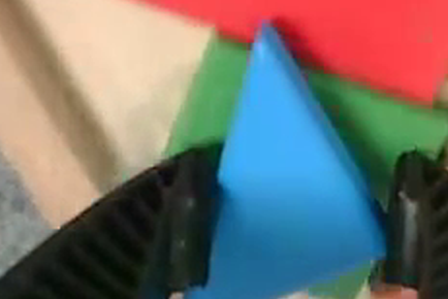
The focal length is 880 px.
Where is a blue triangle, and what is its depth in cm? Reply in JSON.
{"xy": [297, 216], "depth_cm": 11.7}
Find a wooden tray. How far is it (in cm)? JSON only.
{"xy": [72, 72], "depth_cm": 12.8}
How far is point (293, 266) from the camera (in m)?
0.119
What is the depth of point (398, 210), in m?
0.114
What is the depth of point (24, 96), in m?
0.123
